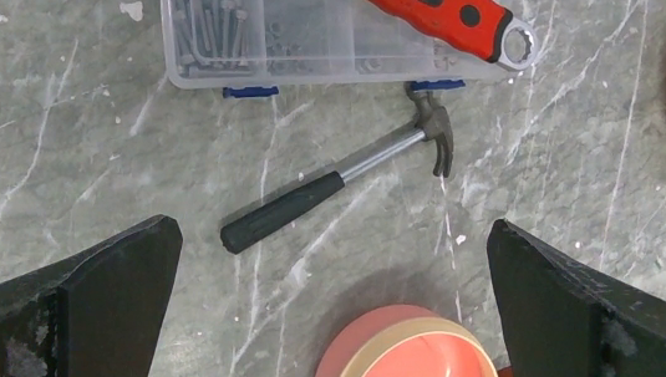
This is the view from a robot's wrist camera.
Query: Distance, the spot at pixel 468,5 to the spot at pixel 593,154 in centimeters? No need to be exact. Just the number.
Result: 19
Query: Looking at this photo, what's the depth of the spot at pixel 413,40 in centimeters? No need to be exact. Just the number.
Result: 31
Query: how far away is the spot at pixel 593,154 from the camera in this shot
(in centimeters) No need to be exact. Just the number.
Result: 42
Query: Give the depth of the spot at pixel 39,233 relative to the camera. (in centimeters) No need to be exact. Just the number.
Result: 29
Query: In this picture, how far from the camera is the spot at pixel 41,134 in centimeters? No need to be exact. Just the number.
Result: 29
